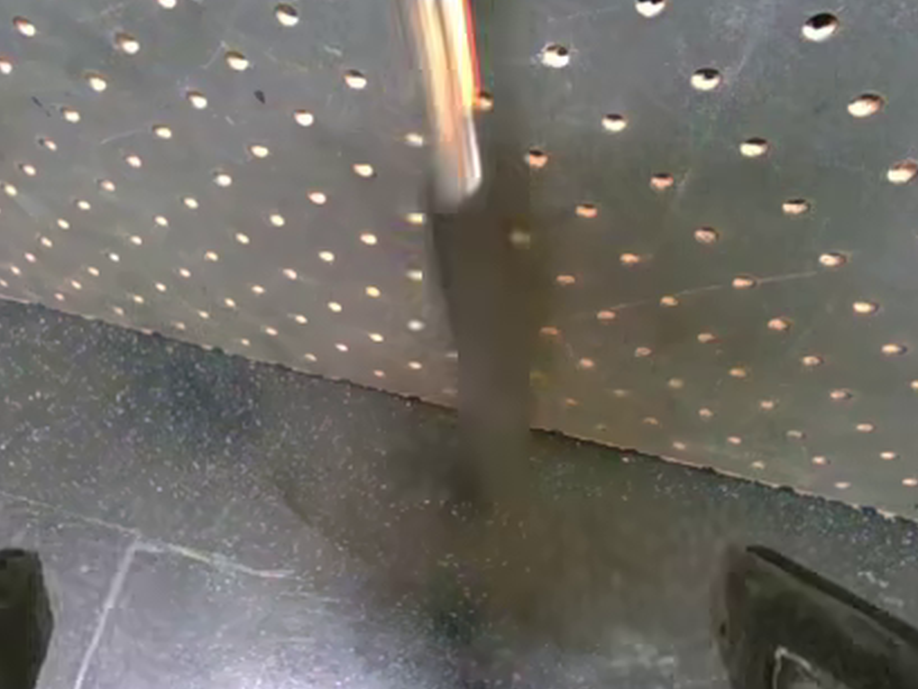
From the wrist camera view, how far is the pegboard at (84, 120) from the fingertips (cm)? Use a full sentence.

The separation between the fingertips and the pegboard at (84, 120) measures 14.4 cm.

